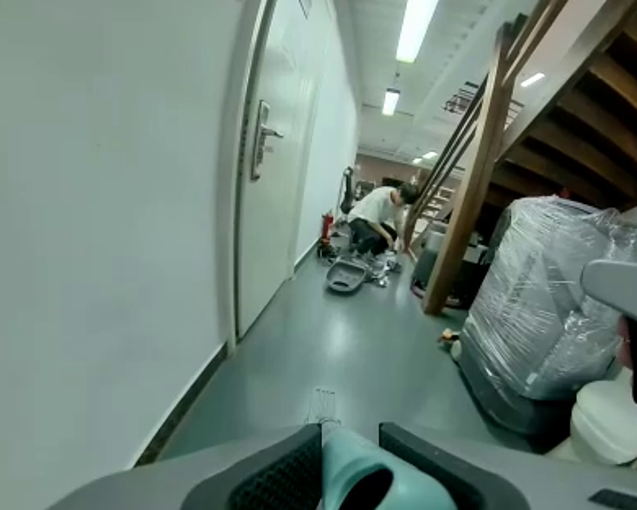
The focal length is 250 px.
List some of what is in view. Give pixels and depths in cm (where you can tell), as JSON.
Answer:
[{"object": "person", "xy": [381, 208]}, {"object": "door", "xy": [268, 183], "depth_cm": 136.8}]

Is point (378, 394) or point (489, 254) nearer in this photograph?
point (378, 394)

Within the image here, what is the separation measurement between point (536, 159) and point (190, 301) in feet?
7.491

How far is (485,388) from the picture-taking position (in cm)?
96.4

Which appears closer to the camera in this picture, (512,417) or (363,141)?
(512,417)

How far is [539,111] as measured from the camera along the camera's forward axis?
3.655 ft

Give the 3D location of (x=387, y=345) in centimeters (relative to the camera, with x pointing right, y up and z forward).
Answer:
(44.7, -58.2, 147.3)

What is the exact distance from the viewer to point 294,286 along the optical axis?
215.6cm

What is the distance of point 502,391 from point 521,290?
0.507 m

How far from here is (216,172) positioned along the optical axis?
0.889 m

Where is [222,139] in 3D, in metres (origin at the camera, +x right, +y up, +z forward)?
(-0.345, 0.422, 0.873)

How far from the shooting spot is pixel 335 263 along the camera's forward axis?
2439 mm

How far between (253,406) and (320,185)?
242.9cm

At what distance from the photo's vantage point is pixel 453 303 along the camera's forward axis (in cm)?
213.2

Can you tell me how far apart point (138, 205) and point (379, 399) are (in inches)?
47.38

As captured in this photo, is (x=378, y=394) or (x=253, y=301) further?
(x=253, y=301)

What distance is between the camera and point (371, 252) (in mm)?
3031

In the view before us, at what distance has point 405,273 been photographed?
2938 millimetres
